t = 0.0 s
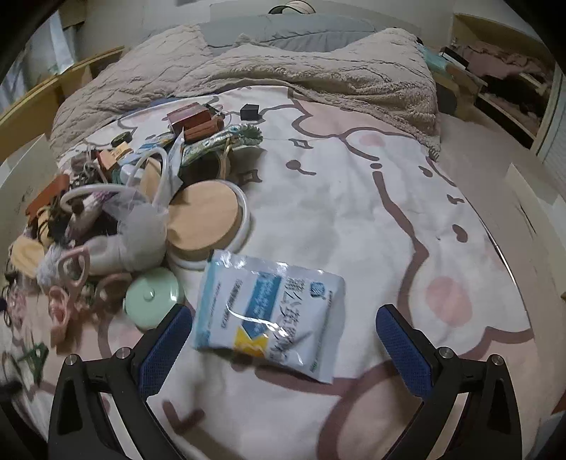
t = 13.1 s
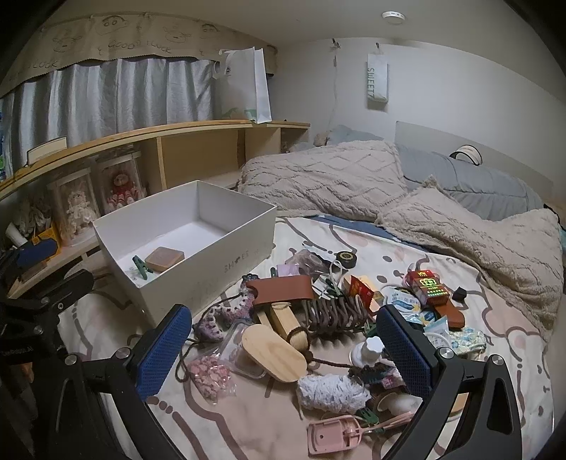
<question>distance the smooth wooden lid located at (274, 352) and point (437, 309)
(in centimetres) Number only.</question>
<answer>28.0</answer>
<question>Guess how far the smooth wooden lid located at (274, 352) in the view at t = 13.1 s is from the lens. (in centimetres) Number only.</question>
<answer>23.7</answer>
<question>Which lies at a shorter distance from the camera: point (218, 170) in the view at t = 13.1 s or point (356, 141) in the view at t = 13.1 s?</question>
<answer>point (356, 141) in the view at t = 13.1 s</answer>
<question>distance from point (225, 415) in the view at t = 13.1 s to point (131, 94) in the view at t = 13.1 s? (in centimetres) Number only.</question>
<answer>108.1</answer>
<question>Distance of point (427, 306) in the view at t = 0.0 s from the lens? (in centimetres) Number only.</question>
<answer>12.7</answer>
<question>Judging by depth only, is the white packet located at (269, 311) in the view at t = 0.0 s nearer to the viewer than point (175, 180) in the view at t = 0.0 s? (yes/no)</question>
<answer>yes</answer>
